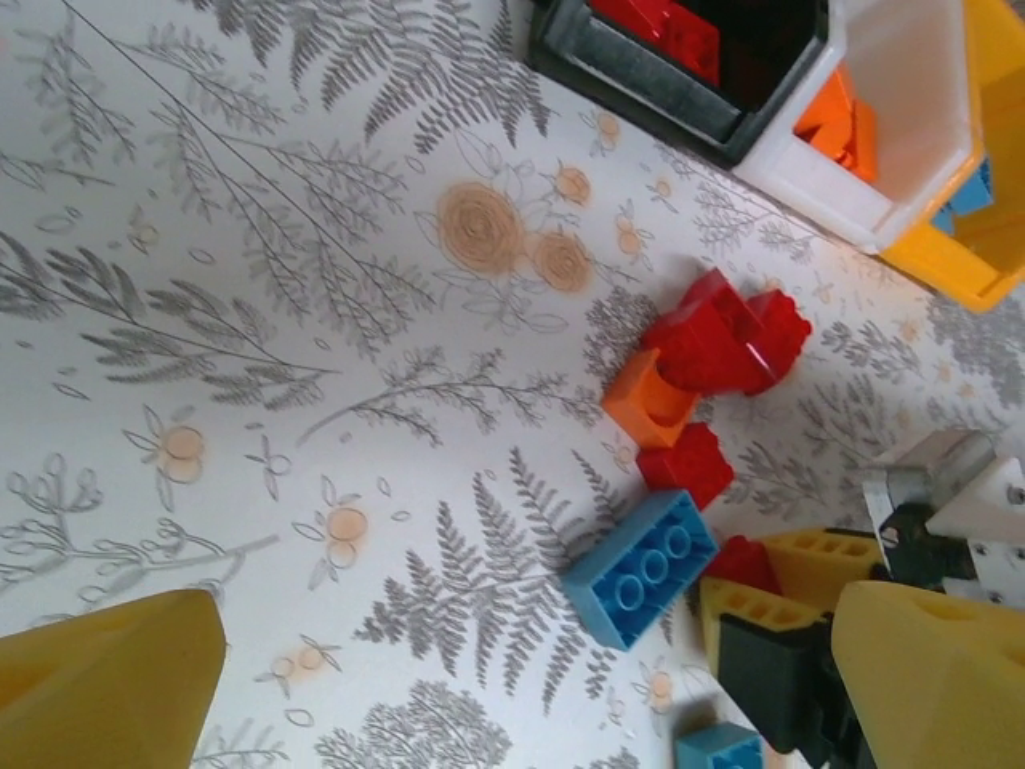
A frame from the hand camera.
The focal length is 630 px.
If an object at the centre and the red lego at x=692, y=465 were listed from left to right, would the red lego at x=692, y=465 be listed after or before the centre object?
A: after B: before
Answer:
A
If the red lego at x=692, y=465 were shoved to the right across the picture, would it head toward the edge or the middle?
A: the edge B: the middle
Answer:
A
